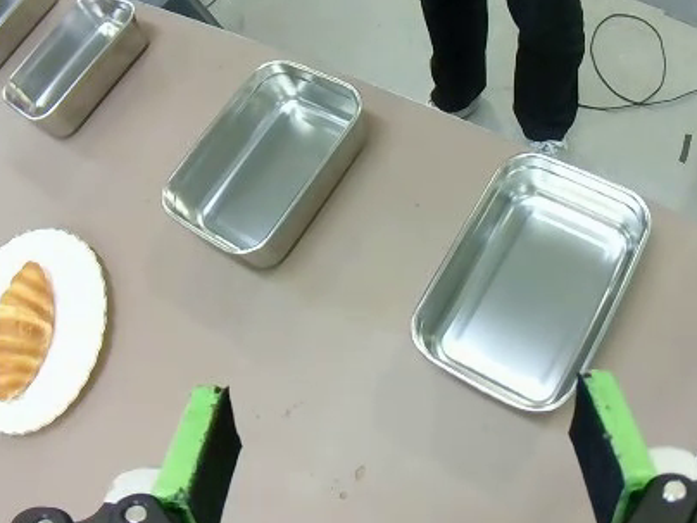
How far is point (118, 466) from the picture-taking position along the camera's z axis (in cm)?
52.2

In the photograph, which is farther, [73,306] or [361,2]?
[361,2]

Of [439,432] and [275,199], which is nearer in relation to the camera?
[439,432]

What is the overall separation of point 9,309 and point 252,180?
282 mm

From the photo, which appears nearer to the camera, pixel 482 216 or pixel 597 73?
pixel 482 216

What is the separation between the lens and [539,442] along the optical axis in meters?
0.44

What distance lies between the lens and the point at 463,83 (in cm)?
145.4

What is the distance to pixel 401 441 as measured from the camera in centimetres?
47.2

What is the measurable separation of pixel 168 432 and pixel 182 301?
12.3 cm

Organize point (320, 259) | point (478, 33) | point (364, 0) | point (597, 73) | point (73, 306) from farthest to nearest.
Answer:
point (364, 0) → point (597, 73) → point (478, 33) → point (73, 306) → point (320, 259)

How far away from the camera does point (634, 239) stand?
1.509 ft

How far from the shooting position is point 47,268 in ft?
2.03

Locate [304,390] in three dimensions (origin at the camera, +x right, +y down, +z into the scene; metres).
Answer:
(-0.037, 0.107, 0.508)

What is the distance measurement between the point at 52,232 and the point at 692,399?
63.8 cm

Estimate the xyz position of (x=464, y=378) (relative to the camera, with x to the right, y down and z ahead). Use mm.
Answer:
(84, 86, 445)

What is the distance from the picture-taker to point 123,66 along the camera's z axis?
70.2 cm

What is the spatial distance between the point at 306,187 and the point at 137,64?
35.1 centimetres

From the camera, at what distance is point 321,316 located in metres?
0.53

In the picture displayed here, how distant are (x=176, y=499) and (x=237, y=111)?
0.52 meters

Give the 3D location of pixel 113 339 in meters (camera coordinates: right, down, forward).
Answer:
(-0.228, 0.077, 0.574)

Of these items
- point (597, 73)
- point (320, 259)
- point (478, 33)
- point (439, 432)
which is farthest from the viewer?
point (597, 73)

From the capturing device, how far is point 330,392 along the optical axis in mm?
503

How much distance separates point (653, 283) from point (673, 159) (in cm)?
116.2
